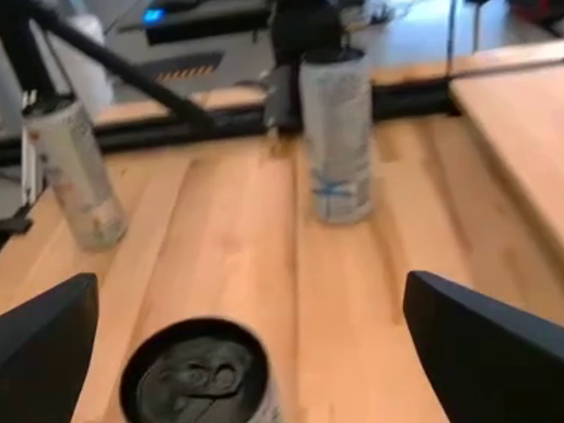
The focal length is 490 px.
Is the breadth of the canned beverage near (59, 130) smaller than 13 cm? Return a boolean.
True

